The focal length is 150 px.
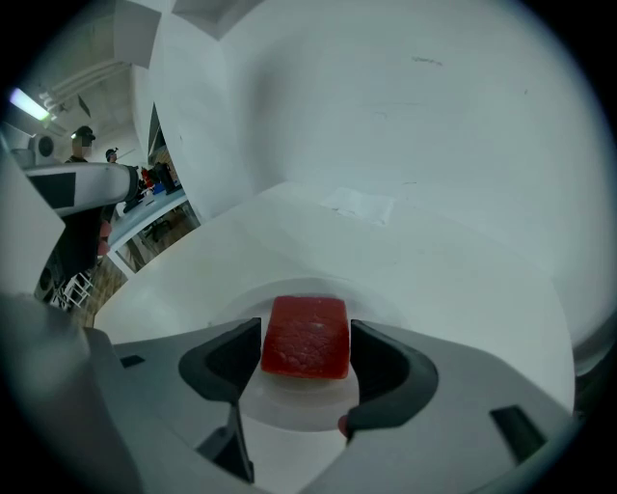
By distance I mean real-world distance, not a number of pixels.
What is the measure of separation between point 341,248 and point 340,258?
0.061 ft

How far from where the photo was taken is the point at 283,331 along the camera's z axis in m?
0.084

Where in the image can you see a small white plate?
[294, 398]

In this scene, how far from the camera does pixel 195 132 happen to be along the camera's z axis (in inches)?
12.97

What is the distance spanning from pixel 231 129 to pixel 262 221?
0.436 meters

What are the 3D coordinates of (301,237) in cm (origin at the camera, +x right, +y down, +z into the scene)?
(-1.2, -1.3, 23.5)

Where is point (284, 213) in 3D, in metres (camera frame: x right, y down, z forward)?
(-0.049, -0.066, 0.291)

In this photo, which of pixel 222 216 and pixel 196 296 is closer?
pixel 196 296

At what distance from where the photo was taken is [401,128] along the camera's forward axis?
7.31 inches

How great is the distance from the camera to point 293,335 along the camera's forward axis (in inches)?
3.22

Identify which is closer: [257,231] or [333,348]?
[333,348]

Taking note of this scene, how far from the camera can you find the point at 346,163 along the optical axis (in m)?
0.287

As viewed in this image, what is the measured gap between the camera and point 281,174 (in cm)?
41.4

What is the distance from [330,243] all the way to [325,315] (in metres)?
0.142

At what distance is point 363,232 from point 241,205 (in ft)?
0.948

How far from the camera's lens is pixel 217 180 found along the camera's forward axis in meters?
0.471

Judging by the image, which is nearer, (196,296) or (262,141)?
(196,296)

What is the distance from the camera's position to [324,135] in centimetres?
27.3
